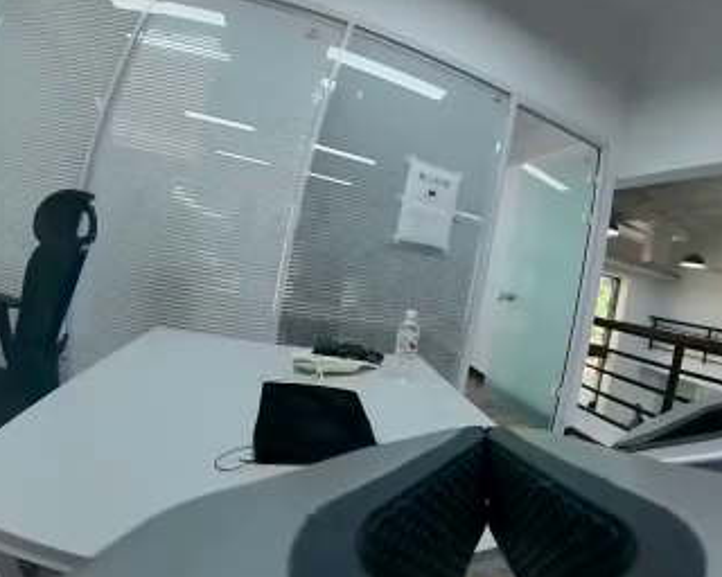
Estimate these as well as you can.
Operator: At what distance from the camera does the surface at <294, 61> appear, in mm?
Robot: roughly 1673 millimeters
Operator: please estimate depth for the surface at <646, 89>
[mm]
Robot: roughly 1845 millimeters
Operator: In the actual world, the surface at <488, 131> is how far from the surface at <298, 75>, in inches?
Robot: roughly 45.9 inches
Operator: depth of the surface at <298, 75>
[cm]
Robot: roughly 168.5 centimeters
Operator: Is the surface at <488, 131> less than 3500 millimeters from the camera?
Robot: yes
